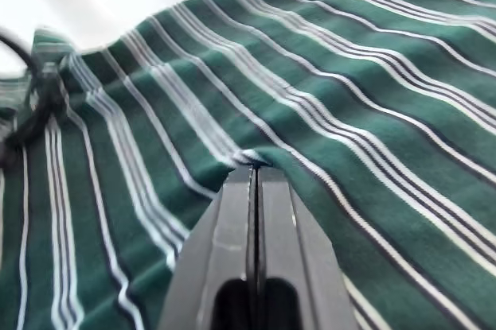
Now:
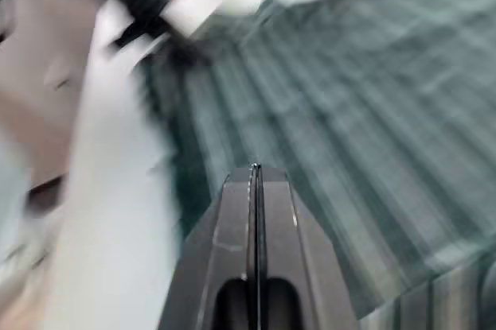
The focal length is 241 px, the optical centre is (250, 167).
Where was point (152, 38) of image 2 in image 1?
out of view
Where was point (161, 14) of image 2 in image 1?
out of view
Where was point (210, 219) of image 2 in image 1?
on the gripper
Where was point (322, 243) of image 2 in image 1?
on the gripper
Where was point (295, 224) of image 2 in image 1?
on the gripper
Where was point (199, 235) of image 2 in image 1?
on the gripper
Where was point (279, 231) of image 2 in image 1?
on the gripper
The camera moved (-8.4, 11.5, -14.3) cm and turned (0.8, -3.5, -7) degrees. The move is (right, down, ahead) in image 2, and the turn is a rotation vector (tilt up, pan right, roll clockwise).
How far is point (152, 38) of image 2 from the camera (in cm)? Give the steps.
In image 1: out of view, so can't triangulate
Depth ≈ 27.9 cm
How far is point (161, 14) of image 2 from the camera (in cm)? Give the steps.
In image 1: out of view, so can't triangulate
Depth ≈ 25.0 cm
